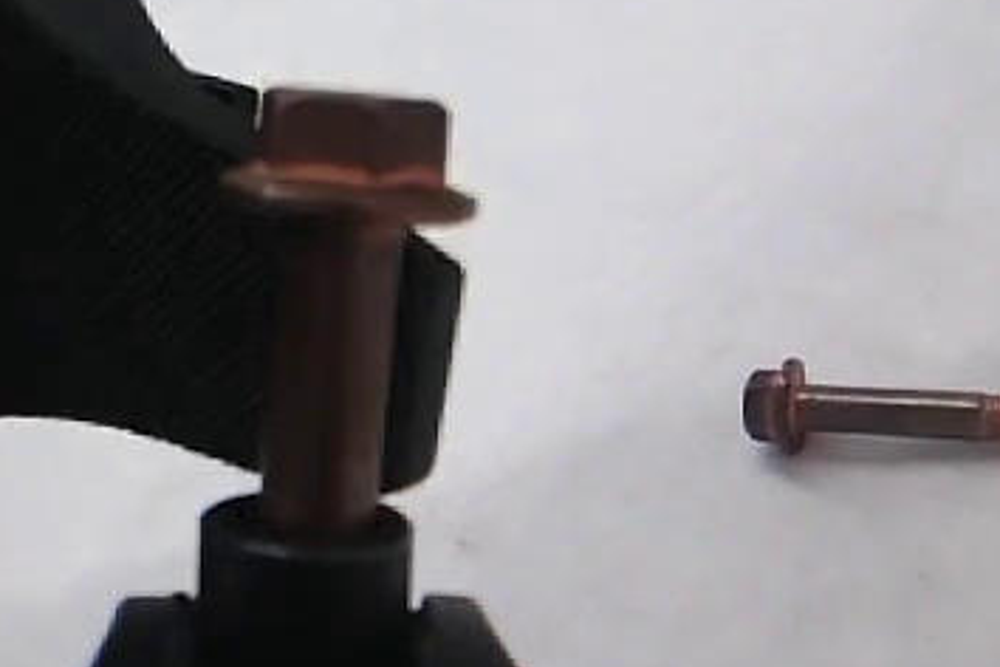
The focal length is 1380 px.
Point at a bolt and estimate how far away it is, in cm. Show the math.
Location: (351, 168)
Edges: (340, 93), (381, 490)
Span in pixels = √((381 - 340)² + (490 - 93)²) = 399 px
Physical span ≈ 3.1 cm
Distance = focal length × physical span / span in pixels = 1380 × 3.1 / 399 = 10.7 cm
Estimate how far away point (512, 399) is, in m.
0.339
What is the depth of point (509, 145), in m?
0.426
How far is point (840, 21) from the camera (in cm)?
40.1
